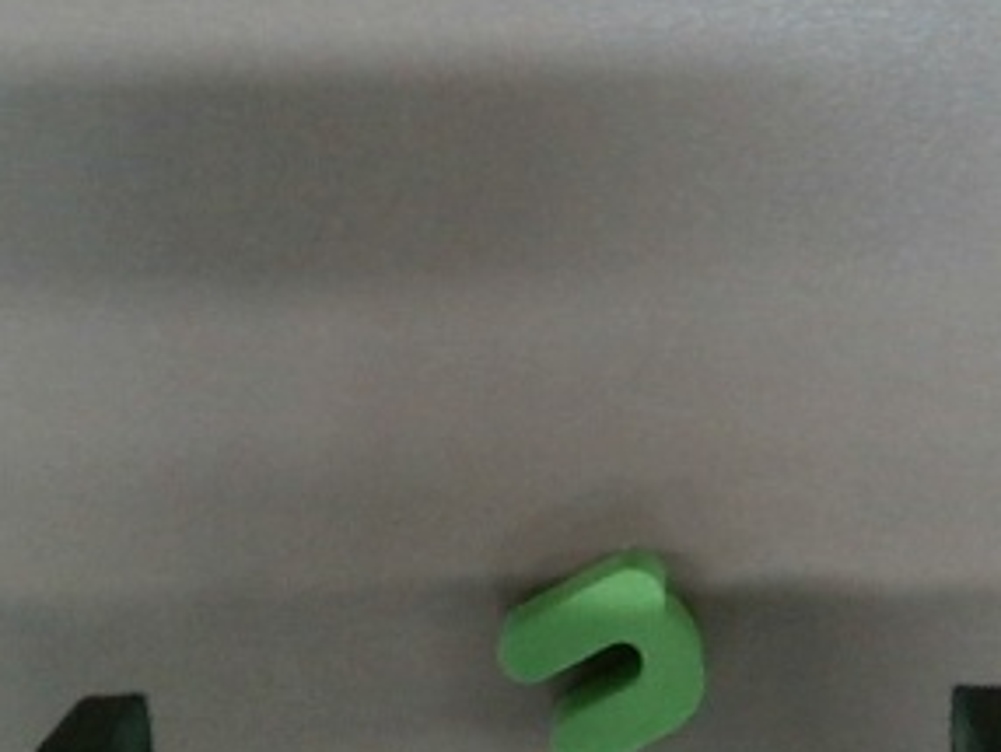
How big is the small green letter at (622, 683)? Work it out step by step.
Physical span ≈ 2.5 cm
Opposite edges: (562, 580), (657, 743)
Apparent span = sqrt((657 - 562)^2 + (743 - 580)^2) = 189 px
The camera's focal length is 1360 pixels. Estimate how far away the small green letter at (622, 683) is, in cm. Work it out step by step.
Distance from the camera = focal length * physical span / apparent span = 1360 * 2.5 / 189 = 18.0 cm
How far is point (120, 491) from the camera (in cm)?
18.2
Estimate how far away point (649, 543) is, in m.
0.183
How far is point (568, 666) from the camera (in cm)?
18.5
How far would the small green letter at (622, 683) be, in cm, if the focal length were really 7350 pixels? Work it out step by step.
Distance from the camera = focal length * physical span / apparent span = 7350 * 2.5 / 189 = 97.2 cm
